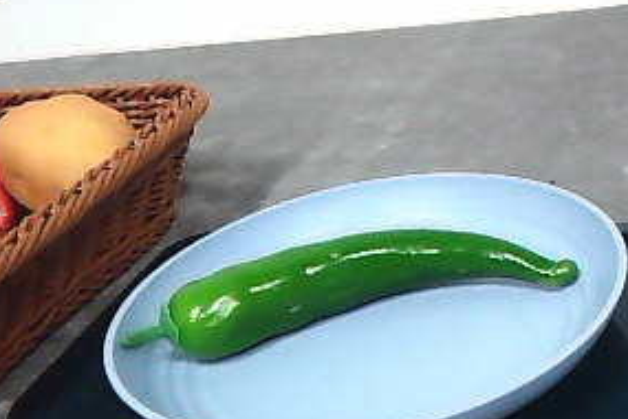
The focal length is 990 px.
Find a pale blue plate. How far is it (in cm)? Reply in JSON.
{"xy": [397, 378], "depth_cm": 36.8}
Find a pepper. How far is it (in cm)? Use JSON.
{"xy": [269, 296], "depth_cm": 38.8}
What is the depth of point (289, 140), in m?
0.607
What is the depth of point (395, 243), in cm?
40.3
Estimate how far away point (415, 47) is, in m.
0.717
